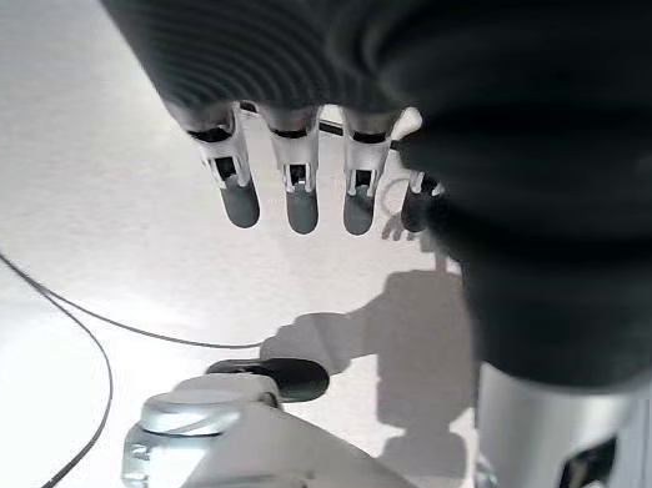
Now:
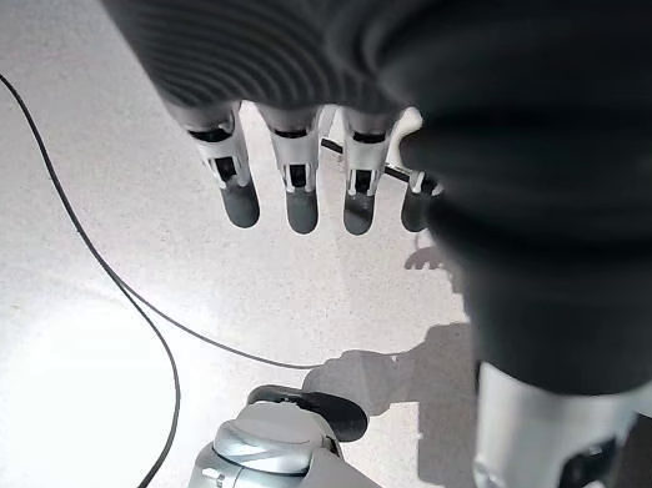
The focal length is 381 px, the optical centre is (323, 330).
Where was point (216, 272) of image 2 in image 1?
[141, 257]
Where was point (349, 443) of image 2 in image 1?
[314, 403]
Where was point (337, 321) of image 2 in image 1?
[279, 285]
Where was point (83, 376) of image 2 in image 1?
[20, 390]
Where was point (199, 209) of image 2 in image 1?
[107, 192]
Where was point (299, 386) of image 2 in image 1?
[254, 357]
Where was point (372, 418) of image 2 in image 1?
[335, 376]
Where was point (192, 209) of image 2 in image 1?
[100, 193]
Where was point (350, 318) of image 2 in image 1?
[292, 280]
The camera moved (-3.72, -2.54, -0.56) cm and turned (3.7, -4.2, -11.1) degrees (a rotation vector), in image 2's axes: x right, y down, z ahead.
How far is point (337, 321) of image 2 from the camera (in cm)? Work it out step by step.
Match in image 1: (279, 285)
Lens distortion: small
Without the rotation = (279, 285) rotated by (-3.7, 4.2, 11.1) degrees = (314, 305)
Shift in x = 314 − 337 = -23 px
Pixels from centre = 314 − 323 = -9 px
Depth = (focal length × move right − pixels from centre × move ahead) / shift = (381 × (-3.72) − (-9) × (-0.56)) / (-23) = (-1417.32 − 5.04) / (-23) = -1422.36 / (-23) = 61.8 cm
